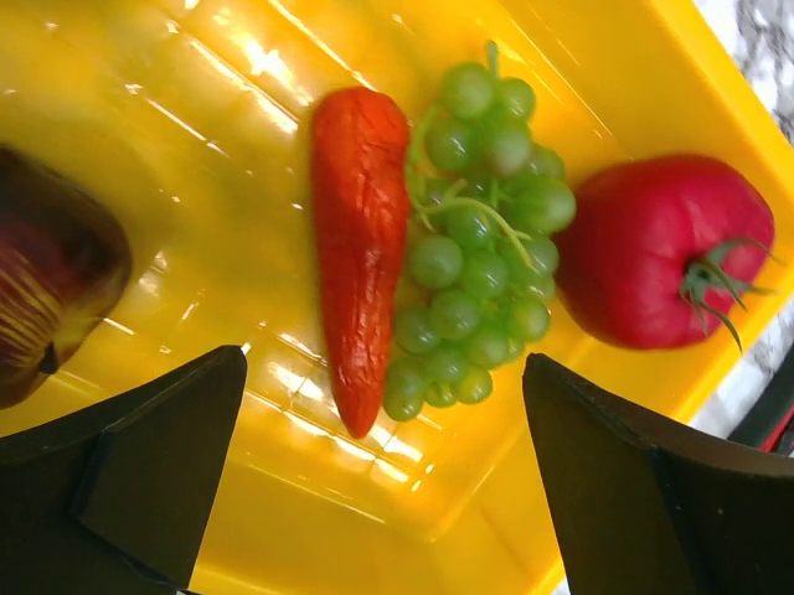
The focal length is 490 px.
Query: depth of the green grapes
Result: 17.2 centimeters
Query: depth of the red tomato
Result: 16.6 centimeters
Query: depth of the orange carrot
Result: 16.7 centimeters
